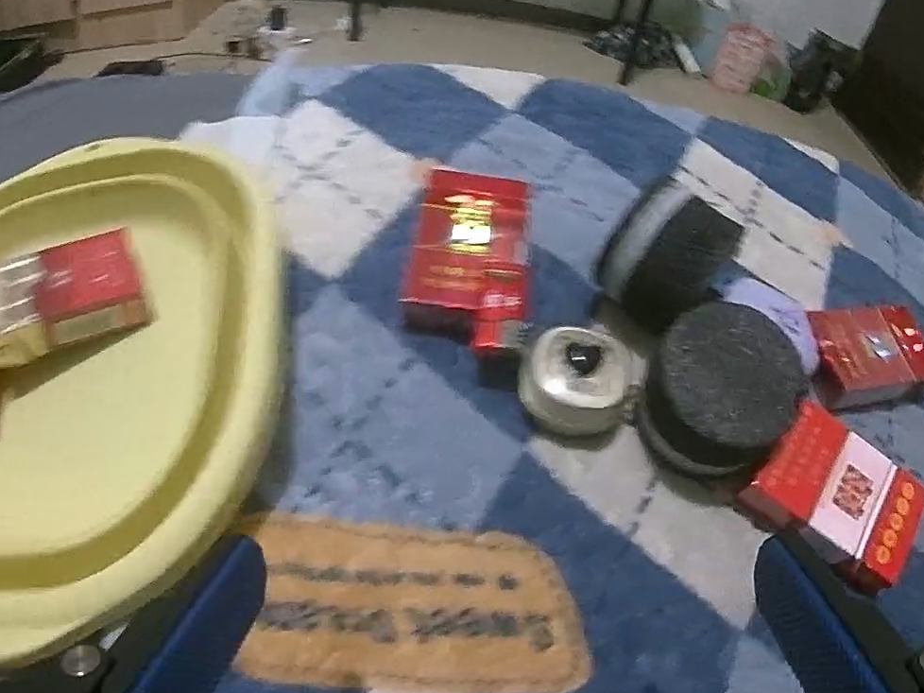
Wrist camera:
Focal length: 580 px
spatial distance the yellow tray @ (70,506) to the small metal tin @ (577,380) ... 22.9 centimeters
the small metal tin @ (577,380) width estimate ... 5.1 centimeters
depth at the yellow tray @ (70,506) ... 19.1 centimeters
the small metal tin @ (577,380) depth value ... 24.5 centimeters
